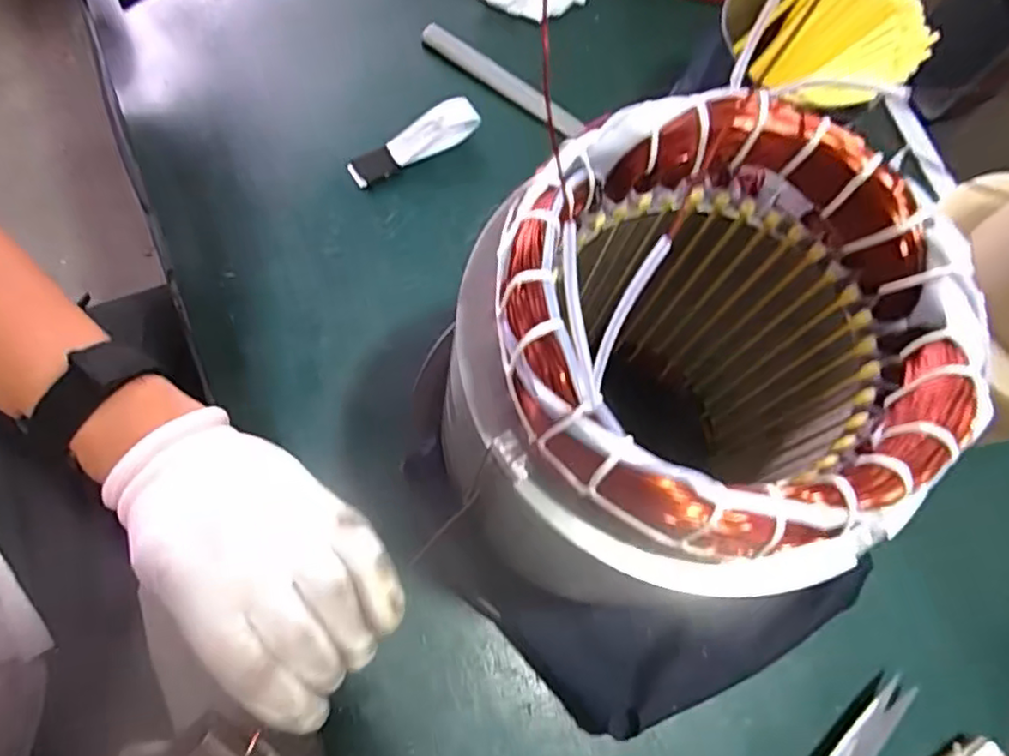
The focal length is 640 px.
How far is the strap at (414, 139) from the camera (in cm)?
38.2
